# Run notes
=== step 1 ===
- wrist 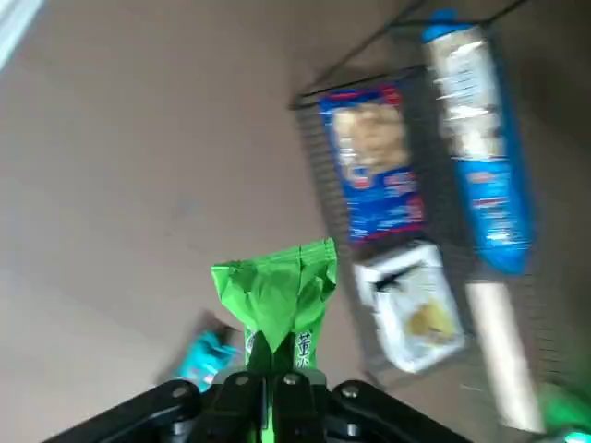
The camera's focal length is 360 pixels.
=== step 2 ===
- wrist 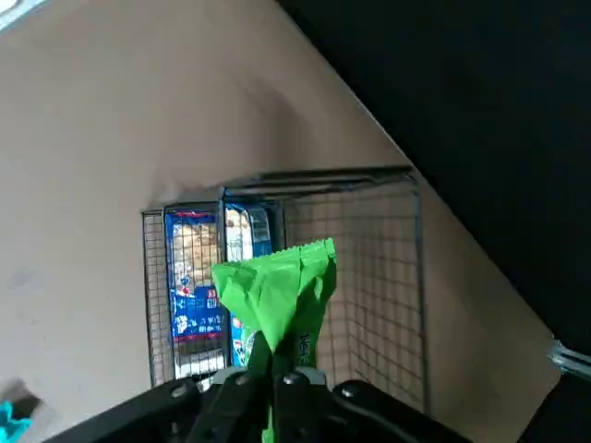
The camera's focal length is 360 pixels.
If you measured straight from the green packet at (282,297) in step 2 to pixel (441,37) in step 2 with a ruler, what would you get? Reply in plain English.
The segment joining the green packet at (282,297) in step 2 and pixel (441,37) in step 2 has a length of 46.8 centimetres.
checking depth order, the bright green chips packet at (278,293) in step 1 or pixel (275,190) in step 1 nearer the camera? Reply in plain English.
Of the bright green chips packet at (278,293) in step 1 and pixel (275,190) in step 1, nearest the camera position is the bright green chips packet at (278,293) in step 1.
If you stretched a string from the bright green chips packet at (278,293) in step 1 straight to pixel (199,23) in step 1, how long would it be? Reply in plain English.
The actual distance between the bright green chips packet at (278,293) in step 1 and pixel (199,23) in step 1 is close to 42.3 centimetres.
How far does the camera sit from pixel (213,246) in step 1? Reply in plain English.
From the lens, pixel (213,246) in step 1 is about 46.6 centimetres away.
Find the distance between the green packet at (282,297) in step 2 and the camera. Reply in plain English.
The scene depth at the green packet at (282,297) in step 2 is 14.3 centimetres.
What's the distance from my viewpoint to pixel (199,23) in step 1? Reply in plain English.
The z-distance from the camera to pixel (199,23) in step 1 is 44.3 centimetres.
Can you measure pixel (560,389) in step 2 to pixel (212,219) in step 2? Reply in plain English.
Between pixel (560,389) in step 2 and pixel (212,219) in step 2, the distance is 83.7 centimetres.
